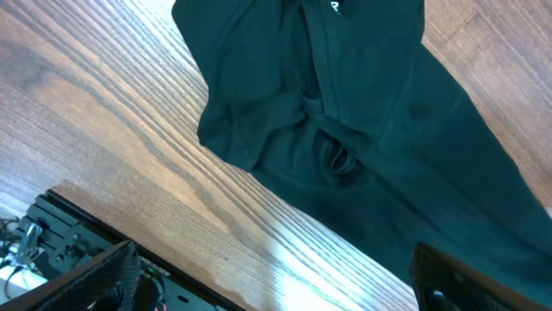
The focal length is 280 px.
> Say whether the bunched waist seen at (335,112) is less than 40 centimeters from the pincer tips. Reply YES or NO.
YES
